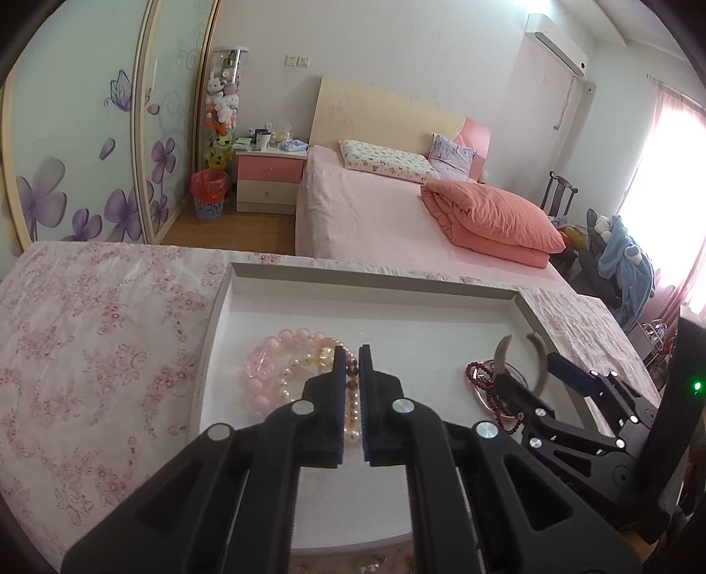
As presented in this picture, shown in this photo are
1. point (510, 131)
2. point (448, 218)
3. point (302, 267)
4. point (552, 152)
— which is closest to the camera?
point (302, 267)

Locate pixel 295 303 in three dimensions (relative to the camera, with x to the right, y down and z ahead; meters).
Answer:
(-0.050, 0.013, 0.238)

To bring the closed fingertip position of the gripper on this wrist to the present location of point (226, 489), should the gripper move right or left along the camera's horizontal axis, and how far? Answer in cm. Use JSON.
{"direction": "left", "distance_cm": 3.1}

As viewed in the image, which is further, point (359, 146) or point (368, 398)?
point (359, 146)

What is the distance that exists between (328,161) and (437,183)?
70.4cm

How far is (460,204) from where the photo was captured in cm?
109.5

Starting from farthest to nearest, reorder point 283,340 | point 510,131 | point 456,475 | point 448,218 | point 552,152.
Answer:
1. point 552,152
2. point 510,131
3. point 448,218
4. point 283,340
5. point 456,475

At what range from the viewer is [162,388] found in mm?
149

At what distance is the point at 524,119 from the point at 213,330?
2.944 m

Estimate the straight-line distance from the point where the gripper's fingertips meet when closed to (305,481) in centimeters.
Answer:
8.7

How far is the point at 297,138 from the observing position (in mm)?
1802

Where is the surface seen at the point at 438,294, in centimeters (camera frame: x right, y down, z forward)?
(9.1, 0.7, 27.5)

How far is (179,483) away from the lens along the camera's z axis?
0.043 m

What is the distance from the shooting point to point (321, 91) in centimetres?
153.4

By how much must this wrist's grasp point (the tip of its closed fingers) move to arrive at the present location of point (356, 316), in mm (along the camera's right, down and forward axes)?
(5, -9, 116)

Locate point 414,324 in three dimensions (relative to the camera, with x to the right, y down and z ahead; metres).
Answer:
(0.060, 0.035, 0.257)

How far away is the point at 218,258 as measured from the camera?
0.875 feet

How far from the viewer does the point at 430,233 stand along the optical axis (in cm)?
116.3

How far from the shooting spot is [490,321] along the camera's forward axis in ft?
0.947

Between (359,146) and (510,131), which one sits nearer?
(359,146)

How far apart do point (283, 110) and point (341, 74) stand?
1.651 ft

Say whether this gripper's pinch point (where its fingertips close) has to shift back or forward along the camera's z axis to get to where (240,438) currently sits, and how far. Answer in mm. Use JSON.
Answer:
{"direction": "back", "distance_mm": 65}

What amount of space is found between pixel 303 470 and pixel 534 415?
141mm

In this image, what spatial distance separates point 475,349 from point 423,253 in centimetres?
80.8

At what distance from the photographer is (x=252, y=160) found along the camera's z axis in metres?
1.537

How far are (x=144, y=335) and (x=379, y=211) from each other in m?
1.134

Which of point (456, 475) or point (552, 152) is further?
point (552, 152)
